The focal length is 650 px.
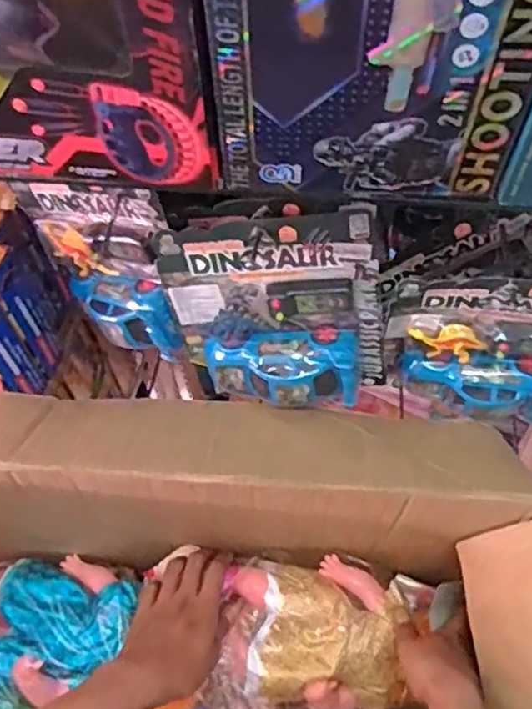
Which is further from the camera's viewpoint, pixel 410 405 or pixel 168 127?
pixel 410 405

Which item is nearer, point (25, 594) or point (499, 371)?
point (499, 371)

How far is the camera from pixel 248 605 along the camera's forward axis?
0.678 meters

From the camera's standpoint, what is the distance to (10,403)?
676mm

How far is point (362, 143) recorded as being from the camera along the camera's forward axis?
39.2 centimetres

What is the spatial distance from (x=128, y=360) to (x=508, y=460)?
73.5 cm

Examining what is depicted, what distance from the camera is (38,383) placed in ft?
2.579

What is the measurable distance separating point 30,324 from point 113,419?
177mm

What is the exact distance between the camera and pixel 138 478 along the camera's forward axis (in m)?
0.570

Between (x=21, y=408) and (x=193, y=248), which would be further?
(x=21, y=408)

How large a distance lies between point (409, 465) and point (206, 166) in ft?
1.101

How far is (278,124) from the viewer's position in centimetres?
38.3

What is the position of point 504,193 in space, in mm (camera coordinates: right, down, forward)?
(157, -105, 416)

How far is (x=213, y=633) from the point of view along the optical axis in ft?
2.058

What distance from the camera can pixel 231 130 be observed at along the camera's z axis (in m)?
0.390

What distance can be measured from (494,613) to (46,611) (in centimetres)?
46.0

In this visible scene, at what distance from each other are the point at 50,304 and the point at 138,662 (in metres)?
0.439

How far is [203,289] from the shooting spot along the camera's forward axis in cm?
61.4

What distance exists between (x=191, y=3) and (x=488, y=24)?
0.150 m

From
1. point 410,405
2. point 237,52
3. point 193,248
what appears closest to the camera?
point 237,52

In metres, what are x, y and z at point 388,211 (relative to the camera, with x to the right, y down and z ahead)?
(0.144, -0.169, 0.754)

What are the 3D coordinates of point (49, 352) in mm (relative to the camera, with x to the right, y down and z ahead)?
(-262, -3, 797)

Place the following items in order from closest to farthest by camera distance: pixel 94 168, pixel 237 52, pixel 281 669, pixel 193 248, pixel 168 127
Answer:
1. pixel 237 52
2. pixel 168 127
3. pixel 94 168
4. pixel 193 248
5. pixel 281 669
